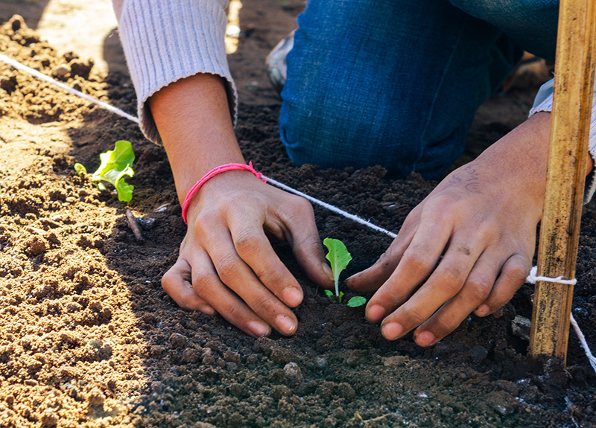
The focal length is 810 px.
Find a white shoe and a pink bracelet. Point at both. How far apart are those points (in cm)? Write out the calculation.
White shoe: at (279, 62), depth ≈ 91.5 cm
Pink bracelet: at (211, 175), depth ≈ 58.3 cm
Offset in the image plane ≈ 14.8 cm
Depth offset = 91.5 - 58.3 = 33.2 cm
Distance = √(offset in the image plane² + depth offset²) = √(14.8² + 33.2²) = 36.3 cm
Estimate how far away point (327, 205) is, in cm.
64.3
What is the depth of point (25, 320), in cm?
53.5
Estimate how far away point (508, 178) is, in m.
0.547
